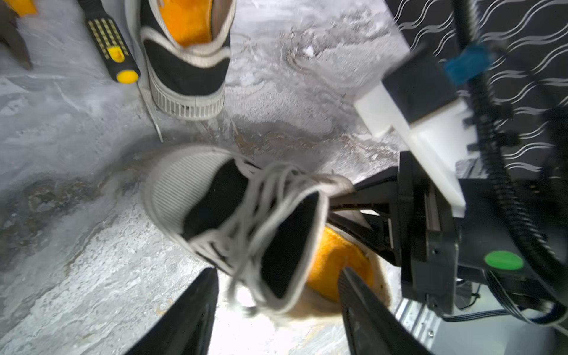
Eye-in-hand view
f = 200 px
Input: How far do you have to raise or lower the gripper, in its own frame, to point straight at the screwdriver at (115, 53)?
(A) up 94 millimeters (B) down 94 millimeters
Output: (A) up 94 millimeters
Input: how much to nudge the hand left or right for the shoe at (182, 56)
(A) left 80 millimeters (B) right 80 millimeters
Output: (A) left 80 millimeters
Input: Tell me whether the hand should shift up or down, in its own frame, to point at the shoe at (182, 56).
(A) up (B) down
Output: (A) up
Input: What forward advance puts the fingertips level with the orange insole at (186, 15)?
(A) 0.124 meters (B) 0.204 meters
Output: (B) 0.204 meters
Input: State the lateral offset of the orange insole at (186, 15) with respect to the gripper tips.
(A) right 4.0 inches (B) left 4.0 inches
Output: (B) left 4.0 inches
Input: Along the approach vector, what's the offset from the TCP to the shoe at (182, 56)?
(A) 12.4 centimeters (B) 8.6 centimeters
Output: (A) 12.4 centimeters
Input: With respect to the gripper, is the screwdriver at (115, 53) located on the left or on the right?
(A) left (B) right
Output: (A) left
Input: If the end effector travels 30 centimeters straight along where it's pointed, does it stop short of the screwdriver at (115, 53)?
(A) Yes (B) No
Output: (B) No
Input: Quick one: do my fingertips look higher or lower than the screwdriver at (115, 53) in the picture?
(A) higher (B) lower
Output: (B) lower
